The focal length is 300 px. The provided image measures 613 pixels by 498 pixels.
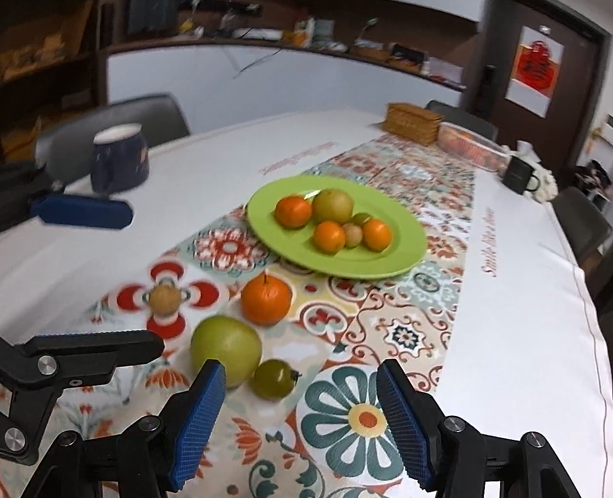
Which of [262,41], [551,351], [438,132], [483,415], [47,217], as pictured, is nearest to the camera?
[47,217]

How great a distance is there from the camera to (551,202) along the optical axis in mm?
755

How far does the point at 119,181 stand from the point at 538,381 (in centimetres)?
58.8

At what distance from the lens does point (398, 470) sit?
15.6 centimetres

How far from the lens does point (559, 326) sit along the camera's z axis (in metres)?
0.298

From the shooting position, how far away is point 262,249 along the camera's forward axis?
32.1 cm

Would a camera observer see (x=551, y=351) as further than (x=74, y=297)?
Yes

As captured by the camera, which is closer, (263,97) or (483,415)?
(483,415)

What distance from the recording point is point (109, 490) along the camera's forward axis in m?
0.110

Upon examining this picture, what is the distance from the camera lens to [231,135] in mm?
637

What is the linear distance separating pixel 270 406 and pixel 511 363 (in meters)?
0.244

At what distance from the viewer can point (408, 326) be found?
26.4 cm

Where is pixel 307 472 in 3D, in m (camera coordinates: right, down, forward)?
(0.001, 0.139, 0.150)

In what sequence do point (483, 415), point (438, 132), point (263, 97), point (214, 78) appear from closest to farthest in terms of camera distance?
point (483, 415) → point (438, 132) → point (214, 78) → point (263, 97)

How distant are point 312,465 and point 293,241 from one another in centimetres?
22.7

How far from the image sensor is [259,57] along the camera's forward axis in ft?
4.130

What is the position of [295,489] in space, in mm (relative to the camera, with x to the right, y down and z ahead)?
(-6, 145, 140)

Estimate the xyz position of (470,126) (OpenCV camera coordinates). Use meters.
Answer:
(0.739, -0.576, 1.149)

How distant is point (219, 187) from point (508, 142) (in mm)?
2325

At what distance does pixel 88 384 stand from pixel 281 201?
0.934 ft

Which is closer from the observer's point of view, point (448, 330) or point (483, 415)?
point (483, 415)

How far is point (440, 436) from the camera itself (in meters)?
0.068

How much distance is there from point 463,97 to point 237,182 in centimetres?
189.3
